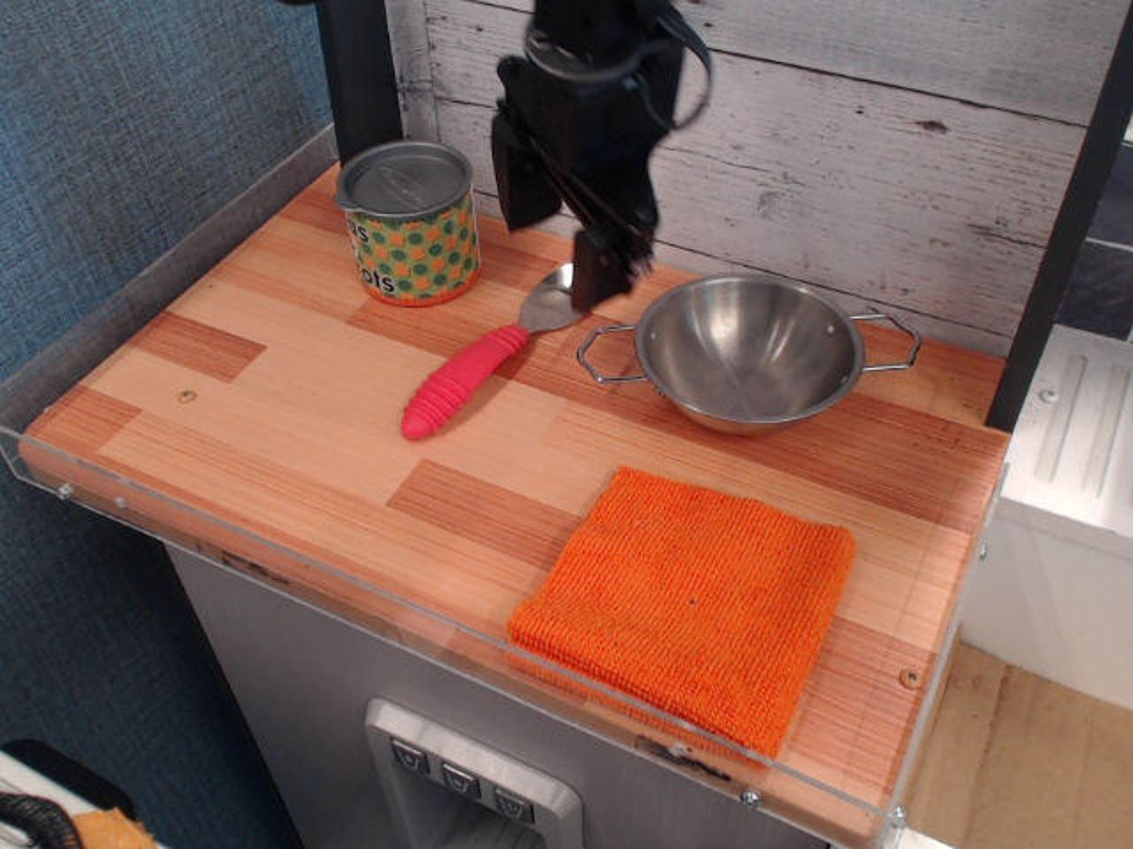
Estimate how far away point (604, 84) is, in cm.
35.5
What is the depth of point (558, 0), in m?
0.34
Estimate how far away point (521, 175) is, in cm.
43.8
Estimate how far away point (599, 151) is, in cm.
38.9
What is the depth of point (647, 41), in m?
0.36
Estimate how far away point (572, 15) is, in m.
0.34
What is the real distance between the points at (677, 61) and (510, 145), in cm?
7.8
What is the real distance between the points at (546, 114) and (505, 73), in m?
0.04
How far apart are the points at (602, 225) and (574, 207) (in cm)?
2.4
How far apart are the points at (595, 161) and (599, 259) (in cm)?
3.5
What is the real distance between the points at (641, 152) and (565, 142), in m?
0.03
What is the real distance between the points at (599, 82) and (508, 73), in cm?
7.5
